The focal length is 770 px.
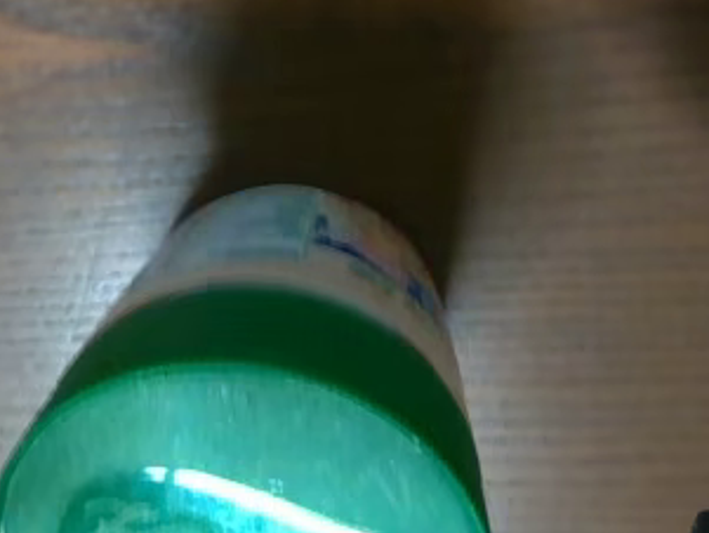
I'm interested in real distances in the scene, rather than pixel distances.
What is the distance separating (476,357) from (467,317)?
0.033 ft

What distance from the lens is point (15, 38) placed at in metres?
0.15

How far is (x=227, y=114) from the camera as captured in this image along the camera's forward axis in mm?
157

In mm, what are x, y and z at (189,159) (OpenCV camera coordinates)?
(-35, -23, 160)

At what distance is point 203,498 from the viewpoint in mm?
90

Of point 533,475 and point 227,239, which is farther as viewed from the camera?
point 533,475

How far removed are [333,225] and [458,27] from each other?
48 mm

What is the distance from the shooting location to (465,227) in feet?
0.54

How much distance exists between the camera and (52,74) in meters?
0.15

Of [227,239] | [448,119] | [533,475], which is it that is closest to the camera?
[227,239]

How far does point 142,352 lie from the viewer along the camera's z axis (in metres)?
0.09

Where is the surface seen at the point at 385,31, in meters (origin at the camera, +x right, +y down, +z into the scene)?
(0.005, -0.045, 0.152)

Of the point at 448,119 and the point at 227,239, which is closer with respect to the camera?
the point at 227,239

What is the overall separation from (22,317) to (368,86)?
0.312ft

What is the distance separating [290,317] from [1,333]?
108mm

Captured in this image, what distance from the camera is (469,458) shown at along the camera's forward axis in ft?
0.32

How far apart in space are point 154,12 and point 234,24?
0.053 feet

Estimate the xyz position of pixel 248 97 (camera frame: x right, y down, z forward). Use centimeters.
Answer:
(-2.2, -3.4, 15.6)

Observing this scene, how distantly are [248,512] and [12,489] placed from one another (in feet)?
0.10

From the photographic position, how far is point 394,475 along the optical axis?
90 mm

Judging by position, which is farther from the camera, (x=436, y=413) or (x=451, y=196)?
(x=451, y=196)

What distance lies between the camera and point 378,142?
15.9cm

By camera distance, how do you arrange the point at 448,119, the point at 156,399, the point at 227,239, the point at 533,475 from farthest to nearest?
the point at 533,475 > the point at 448,119 > the point at 227,239 > the point at 156,399
